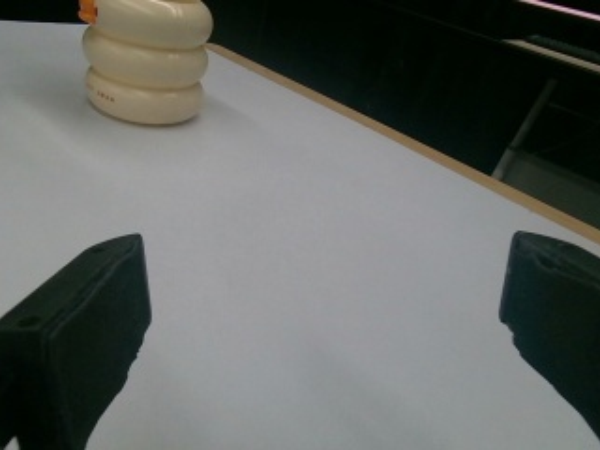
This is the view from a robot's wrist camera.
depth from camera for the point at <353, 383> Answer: About 187mm
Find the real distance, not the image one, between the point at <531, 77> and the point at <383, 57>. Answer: About 521mm
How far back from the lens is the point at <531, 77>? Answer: About 1441mm
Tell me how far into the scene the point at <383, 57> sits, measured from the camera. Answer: About 1543mm
